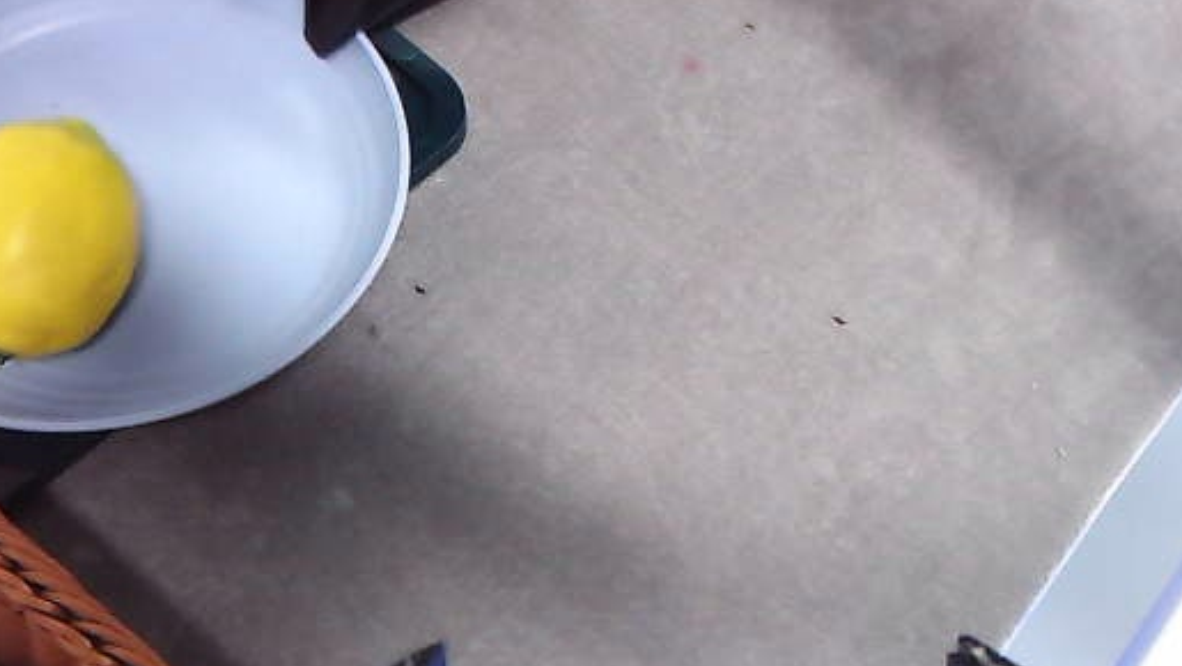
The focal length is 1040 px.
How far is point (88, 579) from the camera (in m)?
0.343
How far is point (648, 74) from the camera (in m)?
0.454
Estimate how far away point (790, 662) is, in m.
0.373
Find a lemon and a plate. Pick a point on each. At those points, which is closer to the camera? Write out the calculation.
Lemon: pixel (40, 235), depth: about 32.9 cm
Plate: pixel (228, 189), depth: about 39.8 cm
Comparison: 32.9 < 39.8
Answer: lemon
